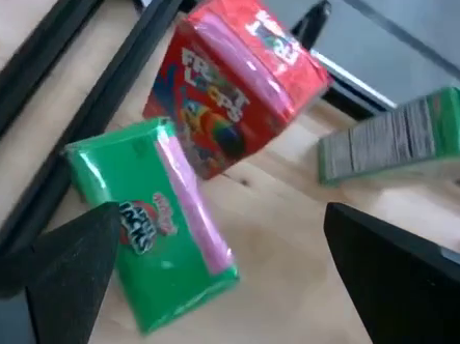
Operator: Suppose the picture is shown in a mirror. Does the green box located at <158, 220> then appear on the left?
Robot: no
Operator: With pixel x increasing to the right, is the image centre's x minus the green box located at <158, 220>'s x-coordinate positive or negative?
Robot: positive
